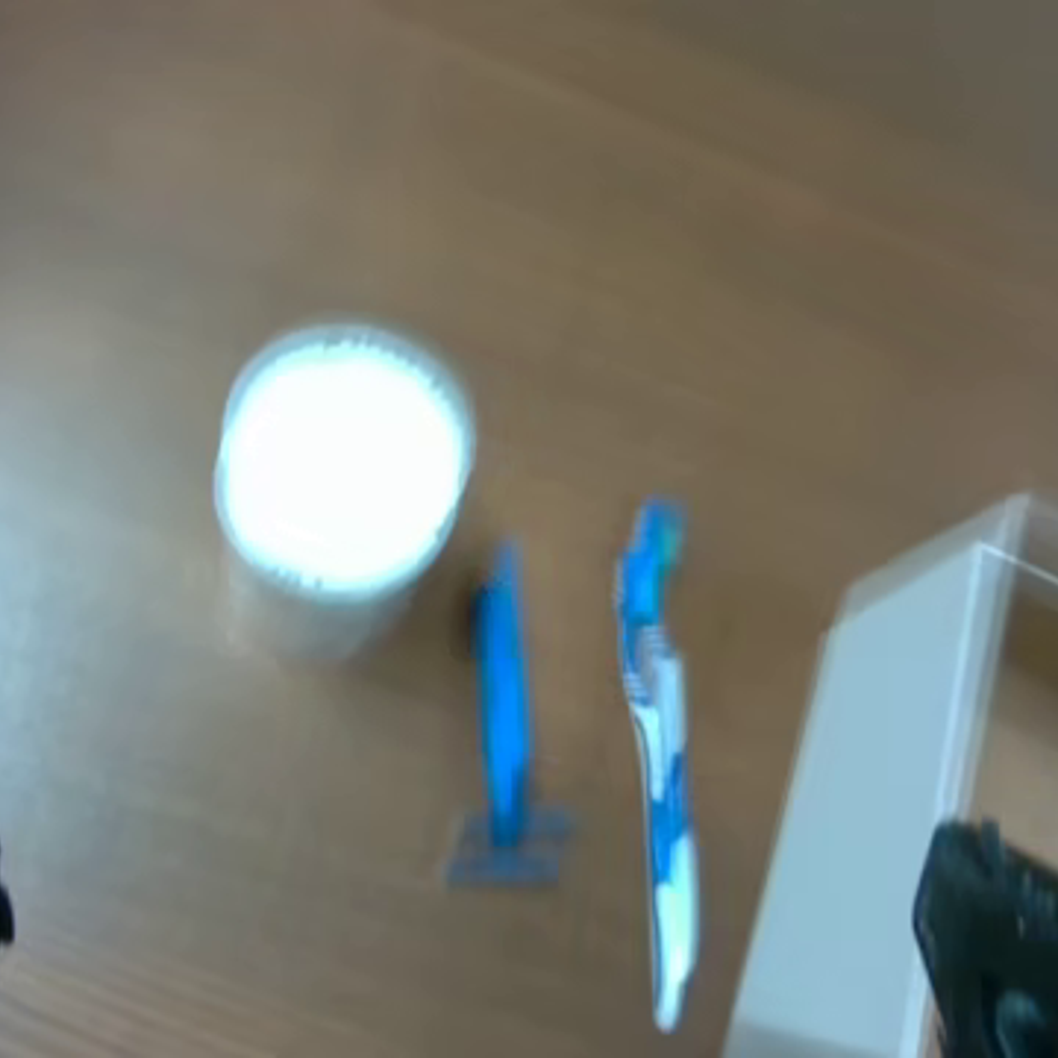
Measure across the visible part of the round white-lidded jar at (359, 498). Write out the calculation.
Physical size ≈ 7.9 cm
Endpoints: (218, 451), (449, 528)
Apparent size = √((449 − 218)² + (528 − 451)²) = 243 px
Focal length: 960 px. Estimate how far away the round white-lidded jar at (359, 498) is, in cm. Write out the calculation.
Depth = focal length × physical size / apparent size = 960 × 7.9 / 243 = 31.2 cm
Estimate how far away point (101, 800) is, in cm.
33.0
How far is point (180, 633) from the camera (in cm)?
36.0
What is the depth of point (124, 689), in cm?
34.7
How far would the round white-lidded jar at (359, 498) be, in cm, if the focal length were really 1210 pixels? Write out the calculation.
Depth = focal length × physical size / apparent size = 1210 × 7.9 / 243 = 39.3 cm
